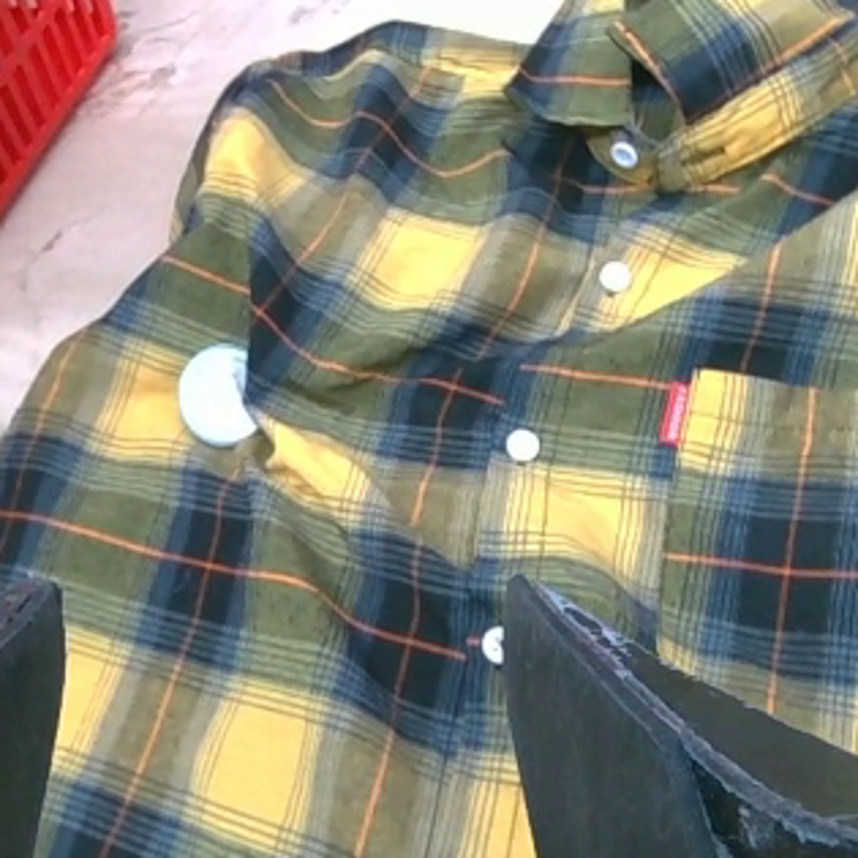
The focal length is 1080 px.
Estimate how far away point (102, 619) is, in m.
0.44
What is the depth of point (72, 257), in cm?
56.1
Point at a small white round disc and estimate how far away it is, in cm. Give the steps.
Pixel: (219, 399)
Edge pixels: (208, 348), (223, 445)
Span in the image = sqrt((223 - 208)**2 + (445 - 348)**2) = 98 px
True span ~ 4.1 cm
Distance from the camera = focal length * true span / span in the image = 1080 * 4.1 / 98 = 45.2 cm
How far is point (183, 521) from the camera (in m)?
0.44
